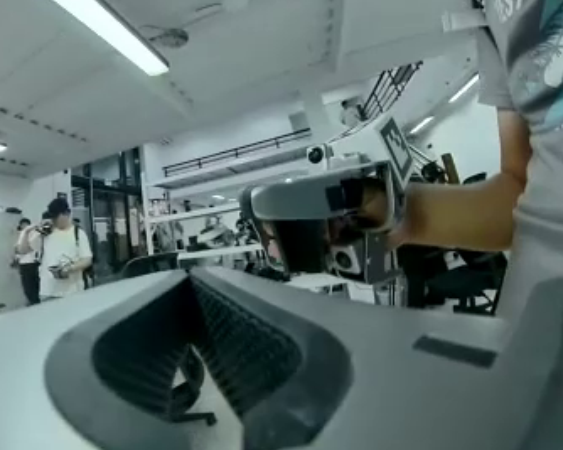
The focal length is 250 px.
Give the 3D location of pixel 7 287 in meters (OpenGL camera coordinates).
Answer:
(-4.459, -1.540, -2.912)

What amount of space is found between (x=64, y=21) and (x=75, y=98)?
134.8cm

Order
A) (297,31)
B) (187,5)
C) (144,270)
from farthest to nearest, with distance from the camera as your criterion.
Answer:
(297,31)
(187,5)
(144,270)

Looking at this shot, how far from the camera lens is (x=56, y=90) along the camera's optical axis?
1772 millimetres

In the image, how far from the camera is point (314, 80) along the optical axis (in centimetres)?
314.6

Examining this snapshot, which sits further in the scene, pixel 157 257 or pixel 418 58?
pixel 418 58

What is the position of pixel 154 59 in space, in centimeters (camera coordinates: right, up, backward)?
(-91.8, 124.1, -147.5)

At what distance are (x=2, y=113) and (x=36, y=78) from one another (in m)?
1.046

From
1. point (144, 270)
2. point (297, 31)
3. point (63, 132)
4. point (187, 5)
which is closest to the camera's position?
point (144, 270)

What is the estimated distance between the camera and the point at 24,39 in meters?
0.979

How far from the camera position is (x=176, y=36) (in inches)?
51.99

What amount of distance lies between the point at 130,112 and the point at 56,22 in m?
1.821

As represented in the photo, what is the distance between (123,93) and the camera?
7.623 ft

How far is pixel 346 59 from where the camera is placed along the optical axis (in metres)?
3.106

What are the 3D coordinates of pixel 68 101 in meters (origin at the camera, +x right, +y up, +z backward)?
(-2.519, 1.371, -2.065)

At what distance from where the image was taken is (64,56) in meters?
1.384

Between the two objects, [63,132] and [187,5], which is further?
[63,132]

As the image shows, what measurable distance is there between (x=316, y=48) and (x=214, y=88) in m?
1.414

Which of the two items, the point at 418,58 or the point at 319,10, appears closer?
the point at 319,10

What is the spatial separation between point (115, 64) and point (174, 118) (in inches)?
60.59

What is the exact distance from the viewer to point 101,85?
6.607 feet

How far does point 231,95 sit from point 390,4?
233.5cm

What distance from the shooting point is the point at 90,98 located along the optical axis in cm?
216.7
